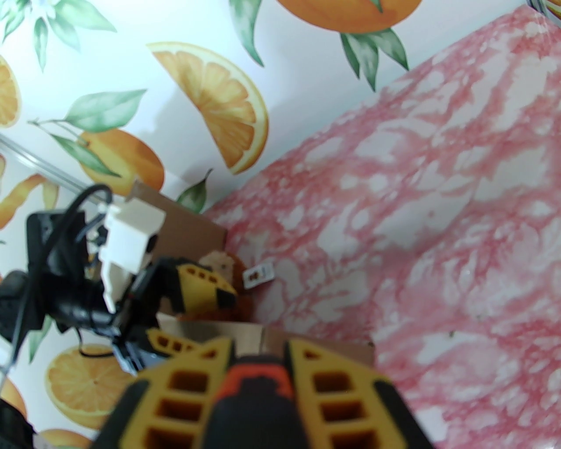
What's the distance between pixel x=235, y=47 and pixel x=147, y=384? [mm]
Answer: 494 mm.
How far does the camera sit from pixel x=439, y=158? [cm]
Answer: 31 cm.
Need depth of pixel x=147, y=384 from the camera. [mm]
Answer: 60 mm.
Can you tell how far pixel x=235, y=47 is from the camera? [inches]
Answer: 17 in.
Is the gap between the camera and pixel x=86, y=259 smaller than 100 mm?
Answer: No.
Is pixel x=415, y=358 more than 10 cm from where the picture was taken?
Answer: Yes.
